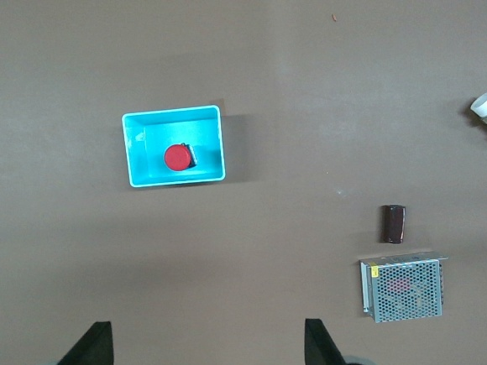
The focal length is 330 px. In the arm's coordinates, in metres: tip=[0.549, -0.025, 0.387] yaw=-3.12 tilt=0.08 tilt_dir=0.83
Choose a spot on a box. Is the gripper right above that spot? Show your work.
Box: at (141, 134)
Where the gripper would land: (238, 207)
Gap right in the image ≈ -0.156 m
Gap up in the image ≈ 0.124 m
Image right, in the arm's axes = (cos(yaw), sin(yaw)) = (cos(-3.12), sin(-3.12)) = (-1.000, -0.022)
Image up, in the arm's axes = (-sin(yaw), cos(yaw)) = (0.022, -1.000)
Move = gap right × image right + gap up × image up = -0.156 × (-1.000, -0.022) + 0.124 × (0.022, -1.000) = (0.159, -0.121) m
Goal = tip + move = (0.549, -0.025) + (0.159, -0.121) = (0.708, -0.146) m
Length of the move = √(0.159² + (-0.121)²) = 0.200 m
Lined up (within 0.02 m)? 0.200 ≥ 0.02, so no
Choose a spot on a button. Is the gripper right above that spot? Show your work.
Button: at (177, 156)
Where the gripper would land: (238, 207)
Gap right in the image ≈ -0.084 m
Gap up in the image ≈ 0.088 m
Image right, in the arm's axes = (cos(yaw), sin(yaw)) = (cos(-3.12), sin(-3.12)) = (-1.000, -0.022)
Image up, in the arm's axes = (-sin(yaw), cos(yaw)) = (0.022, -1.000)
Move = gap right × image right + gap up × image up = -0.084 × (-1.000, -0.022) + 0.088 × (0.022, -1.000) = (0.086, -0.086) m
Goal = tip + move = (0.549, -0.025) + (0.086, -0.086) = (0.635, -0.111) m
Length of the move = √(0.086² + (-0.086)²) = 0.122 m
Lined up (within 0.02 m)? 0.122 ≥ 0.02, so no
